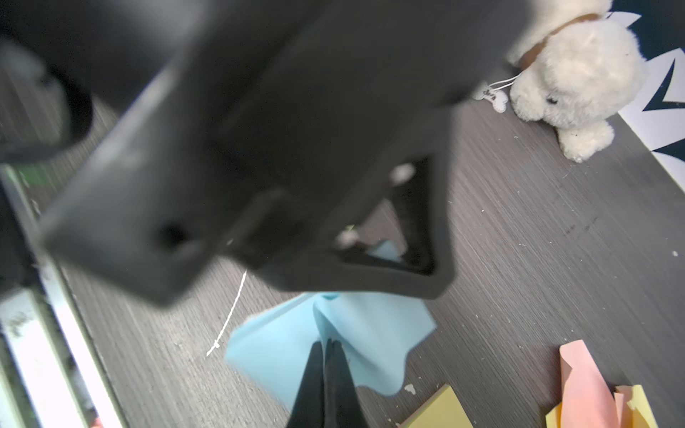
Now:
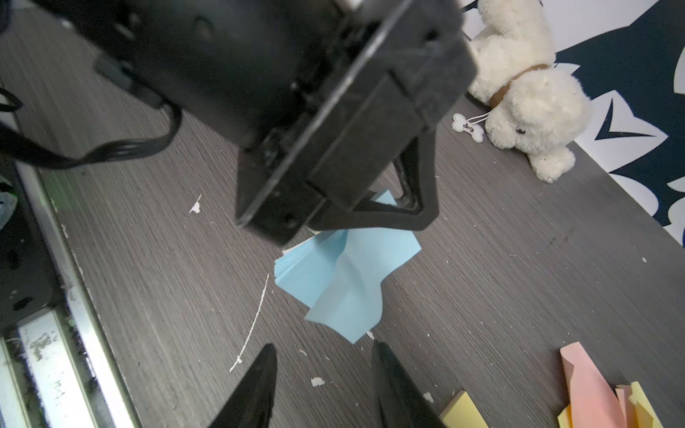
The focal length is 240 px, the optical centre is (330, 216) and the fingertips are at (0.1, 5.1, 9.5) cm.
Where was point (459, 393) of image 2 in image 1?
[443, 386]
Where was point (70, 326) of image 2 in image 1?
[47, 304]
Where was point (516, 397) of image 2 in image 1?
[504, 393]
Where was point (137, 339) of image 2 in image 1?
[113, 319]
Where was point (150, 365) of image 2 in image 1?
[126, 345]
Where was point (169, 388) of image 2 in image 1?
[145, 369]
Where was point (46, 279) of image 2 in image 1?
[17, 258]
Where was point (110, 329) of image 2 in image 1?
[87, 310]
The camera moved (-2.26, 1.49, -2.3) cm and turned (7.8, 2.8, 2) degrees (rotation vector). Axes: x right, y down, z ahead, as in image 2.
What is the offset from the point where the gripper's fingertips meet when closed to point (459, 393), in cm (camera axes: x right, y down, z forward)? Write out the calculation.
Match in image 1: (443, 386)
Lens distortion: small
With the camera's turn undone = (443, 386) rotated by (-7.8, -2.8, -2) degrees = (448, 431)
Parallax in y = 431 - 393 = 38 px
Pixels from centre = 431 - 216 = 215 px
Depth = (focal length × move down - pixels from centre × move ahead) / parallax = (240 × 1.49 - 215 × (-2.3)) / 38 = (357.6 - (-494.5)) / 38 = 852.1 / 38 = 22.4 cm
Right of the camera ≈ 12.1 cm
Down from the camera ≈ 15.4 cm
From the fingertips = (right, down, depth) - fingertips = (12.1, 15.4, 22.4) - (0.1, 5.1, 9.5) = (12.0, 10.3, 12.9) cm
Would the fingertips close on that exact spot? no
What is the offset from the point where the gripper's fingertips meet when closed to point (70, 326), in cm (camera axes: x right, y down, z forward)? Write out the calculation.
Match in image 1: (47, 304)
Lens distortion: small
With the camera's turn undone = (47, 304) rotated by (-7.8, -2.8, -2) degrees = (0, 362)
Parallax in x = 0 - 70 = -70 px
Pixels from centre = 0 - 330 = -330 px
Depth = (focal length × move right - pixels from centre × move ahead) / parallax = (240 × (-2.26) - (-330) × (-2.3)) / (-70) = (-542.4 - 759) / (-70) = -1301.4 / (-70) = 18.6 cm
Right of the camera ≈ -20.1 cm
Down from the camera ≈ 8.0 cm
From the fingertips = (right, down, depth) - fingertips = (-20.1, 8.0, 18.6) - (0.1, 5.1, 9.5) = (-20.2, 2.9, 9.1) cm
Would the fingertips close on that exact spot? no
